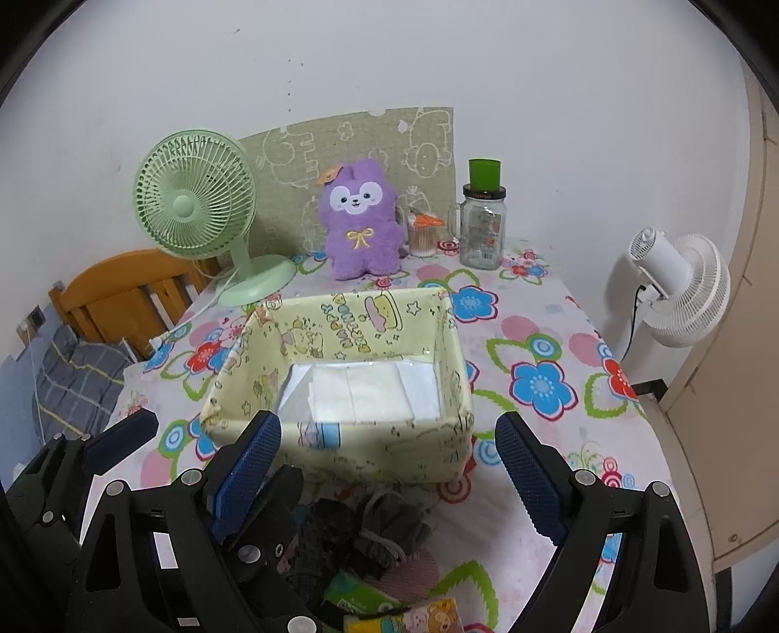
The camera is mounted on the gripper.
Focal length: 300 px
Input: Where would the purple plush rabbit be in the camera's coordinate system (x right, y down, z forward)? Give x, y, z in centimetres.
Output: (-3.9, -18.7, 46.9)
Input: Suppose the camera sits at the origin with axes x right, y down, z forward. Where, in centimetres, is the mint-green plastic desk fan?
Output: (-26.5, -16.5, 35.6)
